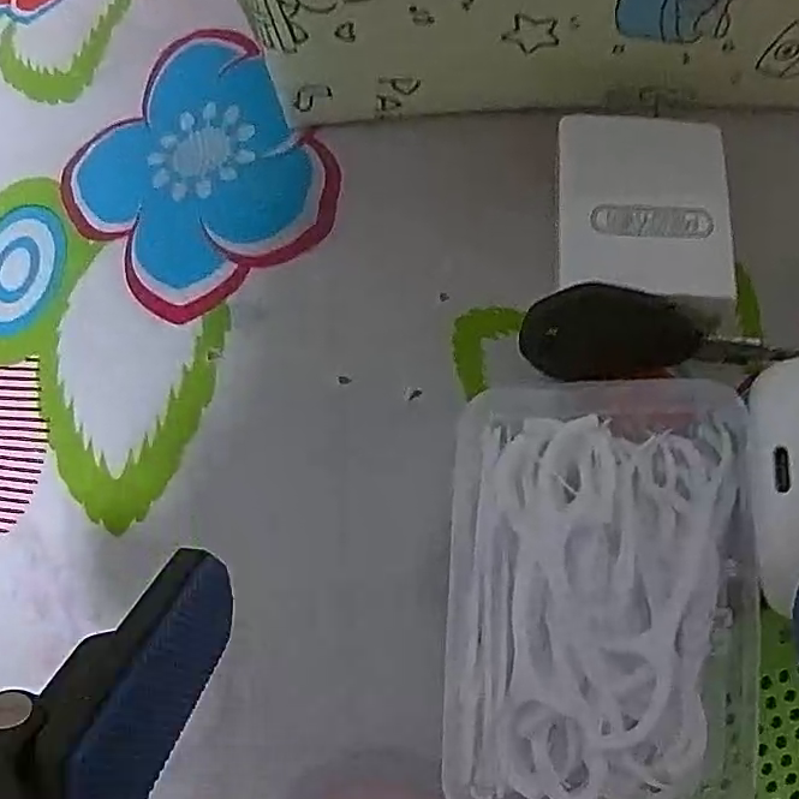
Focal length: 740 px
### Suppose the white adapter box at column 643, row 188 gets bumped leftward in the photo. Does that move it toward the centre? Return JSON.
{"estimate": "yes"}

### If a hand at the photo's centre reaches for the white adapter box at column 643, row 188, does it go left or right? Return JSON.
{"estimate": "right"}

